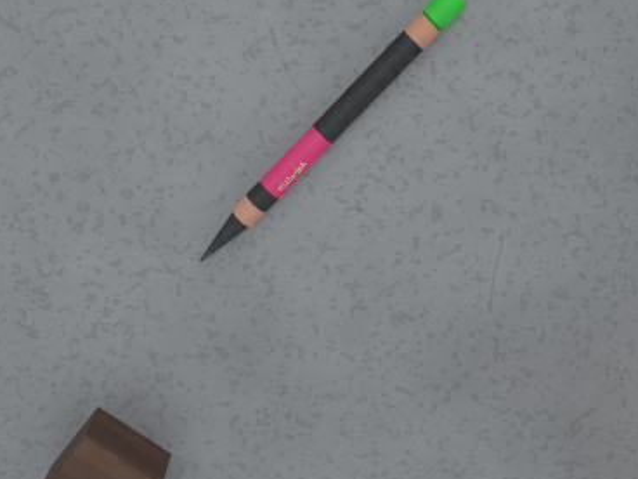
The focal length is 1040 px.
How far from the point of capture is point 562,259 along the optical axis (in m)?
0.35

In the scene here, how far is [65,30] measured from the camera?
33.4 centimetres

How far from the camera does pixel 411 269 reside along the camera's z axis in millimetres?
356

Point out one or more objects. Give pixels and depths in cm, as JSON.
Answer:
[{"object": "pen", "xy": [340, 115], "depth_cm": 33.2}, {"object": "block", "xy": [104, 476], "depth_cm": 35.5}]

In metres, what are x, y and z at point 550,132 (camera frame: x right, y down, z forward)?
(0.076, -0.035, 0.341)

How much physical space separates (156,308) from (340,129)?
0.09 meters

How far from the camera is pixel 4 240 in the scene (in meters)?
0.35

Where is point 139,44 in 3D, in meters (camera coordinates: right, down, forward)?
(-0.056, -0.061, 0.335)

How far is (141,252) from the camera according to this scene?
35.5 cm

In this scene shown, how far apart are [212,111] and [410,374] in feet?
0.37

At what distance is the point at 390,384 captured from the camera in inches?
14.51

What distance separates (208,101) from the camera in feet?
1.11

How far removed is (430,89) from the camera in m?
0.34
